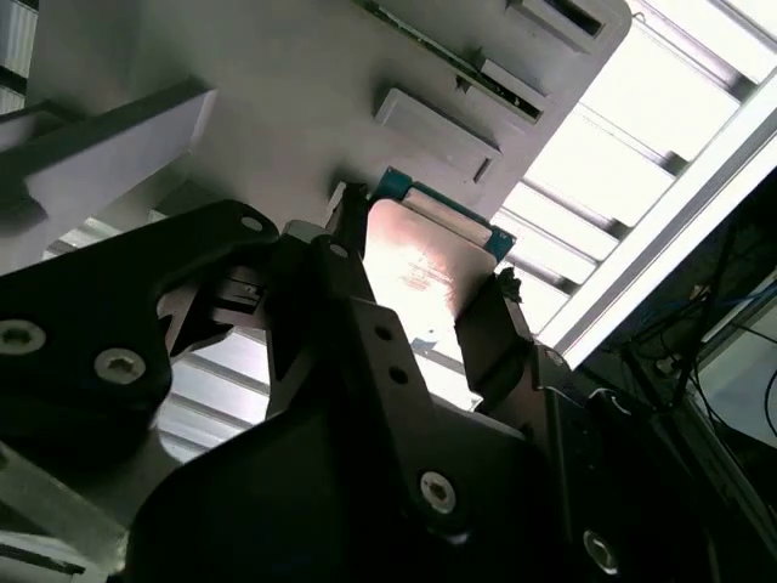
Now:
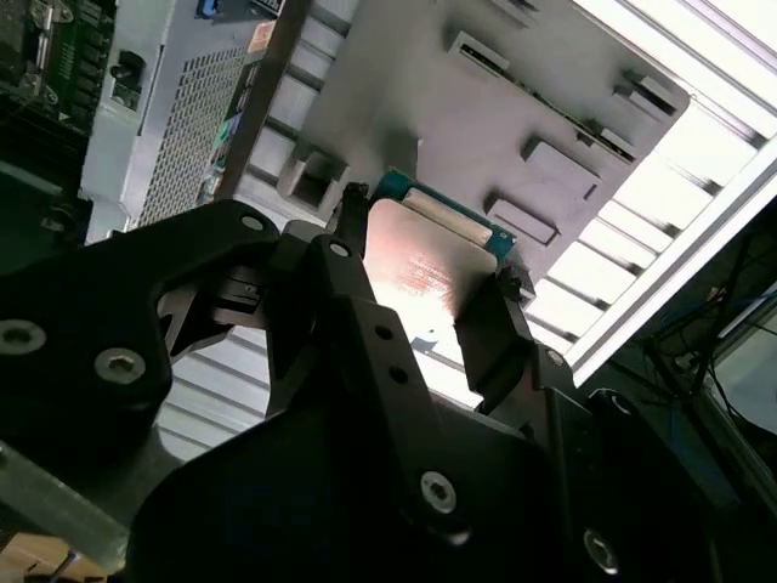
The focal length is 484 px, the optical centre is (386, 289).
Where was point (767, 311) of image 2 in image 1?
[754, 312]
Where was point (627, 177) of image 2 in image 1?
[543, 146]
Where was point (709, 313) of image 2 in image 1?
[693, 314]
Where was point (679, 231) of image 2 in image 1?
[628, 229]
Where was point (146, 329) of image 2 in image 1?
on the gripper
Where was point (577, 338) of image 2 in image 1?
hidden
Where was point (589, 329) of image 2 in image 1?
hidden
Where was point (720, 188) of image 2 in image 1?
[686, 164]
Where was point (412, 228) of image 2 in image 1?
moved
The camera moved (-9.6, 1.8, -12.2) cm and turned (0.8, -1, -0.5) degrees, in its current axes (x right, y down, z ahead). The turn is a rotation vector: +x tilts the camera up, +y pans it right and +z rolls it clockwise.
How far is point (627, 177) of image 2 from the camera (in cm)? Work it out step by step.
Match in image 1: (543, 146)
Lens distortion: small
Corrected for the turn = (543, 146) rotated by (-0.8, 1, 0.5) degrees = (553, 154)
Parallax in x = 553 − 627 = -74 px
Pixels from centre = 553 − 386 = 167 px
Depth = (focal length × move right − pixels from centre × move ahead) / parallax = (484 × (-9.6) − 167 × (-12.2)) / (-74) = (-4646.4 − (-2037.4)) / (-74) = -2609 / (-74) = 35.3 cm
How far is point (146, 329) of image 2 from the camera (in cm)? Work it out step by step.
Match in image 1: it moves with the camera, so can't triangulate
Depth ≈ 7.0 cm
